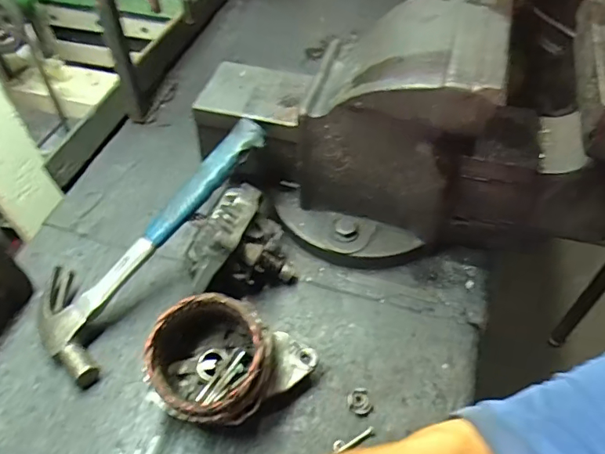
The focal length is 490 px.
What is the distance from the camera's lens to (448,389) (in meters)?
0.52

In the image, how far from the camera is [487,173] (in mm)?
532

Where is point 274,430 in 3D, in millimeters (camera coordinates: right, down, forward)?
(-29, 209, 499)

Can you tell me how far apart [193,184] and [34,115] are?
719mm

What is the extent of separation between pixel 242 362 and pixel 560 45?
5.127 feet

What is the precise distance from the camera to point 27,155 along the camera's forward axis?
81.8 cm

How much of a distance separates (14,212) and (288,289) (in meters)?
0.53

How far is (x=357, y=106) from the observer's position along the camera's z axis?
476 millimetres

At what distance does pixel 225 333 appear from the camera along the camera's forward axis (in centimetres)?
51.9

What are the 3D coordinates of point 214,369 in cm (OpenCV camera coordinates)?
(-9.0, 14.5, 49.6)

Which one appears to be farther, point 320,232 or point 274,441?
point 320,232

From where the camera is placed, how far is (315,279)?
61.2 centimetres

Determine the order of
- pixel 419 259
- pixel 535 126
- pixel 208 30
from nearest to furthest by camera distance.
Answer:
pixel 535 126 → pixel 419 259 → pixel 208 30

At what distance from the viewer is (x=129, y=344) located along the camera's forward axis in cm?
55.7

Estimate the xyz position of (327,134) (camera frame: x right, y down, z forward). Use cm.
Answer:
(2.7, -10.2, 53.3)

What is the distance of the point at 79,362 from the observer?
0.51m

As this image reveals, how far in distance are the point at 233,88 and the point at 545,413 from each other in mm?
476

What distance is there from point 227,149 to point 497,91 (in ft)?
0.95

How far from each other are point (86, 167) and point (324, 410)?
50.6 centimetres

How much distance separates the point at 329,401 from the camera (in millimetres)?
515

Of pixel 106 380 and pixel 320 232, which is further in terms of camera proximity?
pixel 320 232

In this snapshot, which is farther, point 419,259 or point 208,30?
point 208,30

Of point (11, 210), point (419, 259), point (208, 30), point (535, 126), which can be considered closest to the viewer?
point (535, 126)
